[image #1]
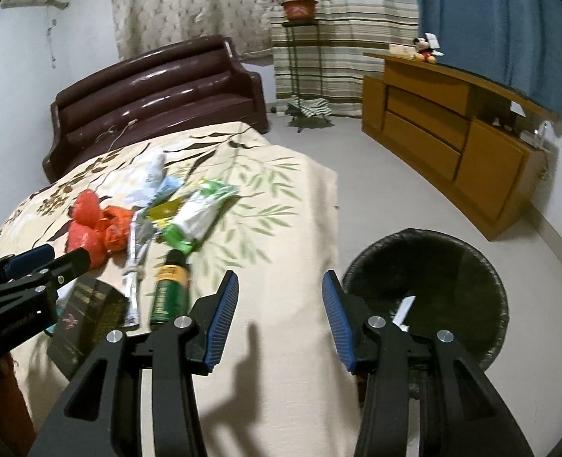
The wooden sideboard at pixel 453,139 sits 90 cm from the camera.
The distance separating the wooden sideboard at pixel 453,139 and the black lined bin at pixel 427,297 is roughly 100 cm.
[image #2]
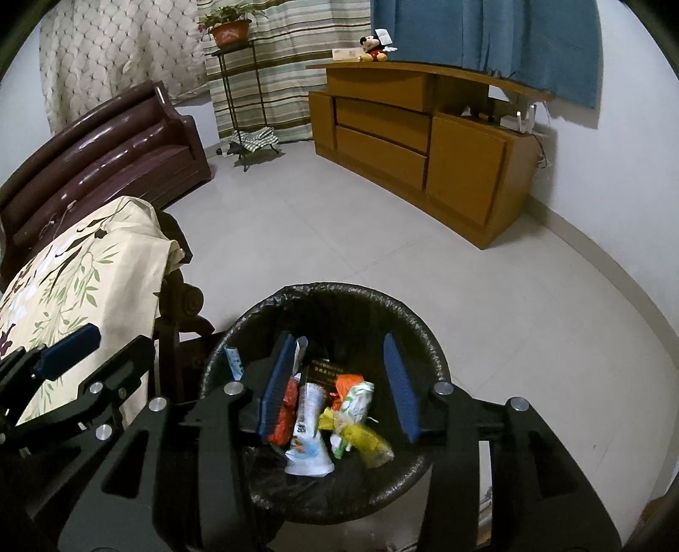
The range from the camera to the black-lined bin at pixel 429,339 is 23 cm.
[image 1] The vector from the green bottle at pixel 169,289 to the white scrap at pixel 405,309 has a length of 37 cm.
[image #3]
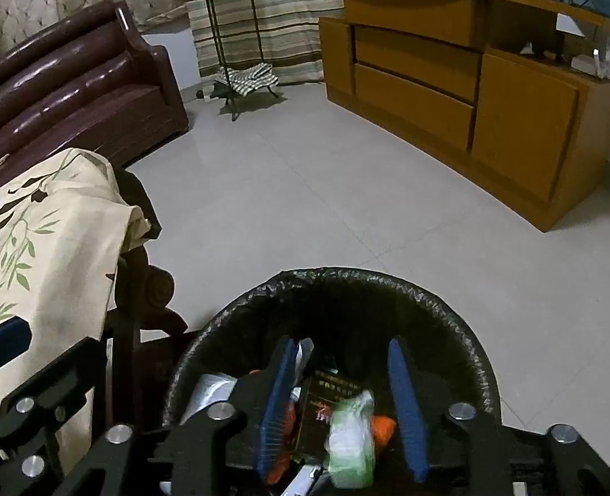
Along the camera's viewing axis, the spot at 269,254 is 103 cm out.
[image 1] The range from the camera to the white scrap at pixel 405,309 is 35 cm.
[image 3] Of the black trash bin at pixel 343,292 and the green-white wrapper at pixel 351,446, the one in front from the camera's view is the green-white wrapper.
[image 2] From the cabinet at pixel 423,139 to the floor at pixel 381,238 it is 46 cm.
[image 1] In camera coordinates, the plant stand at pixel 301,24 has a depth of 135 cm.
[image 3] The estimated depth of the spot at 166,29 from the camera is 187 cm.
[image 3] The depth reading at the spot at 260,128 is 169 cm.
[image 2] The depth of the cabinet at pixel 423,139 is 94 cm.
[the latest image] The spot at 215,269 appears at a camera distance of 103 cm.
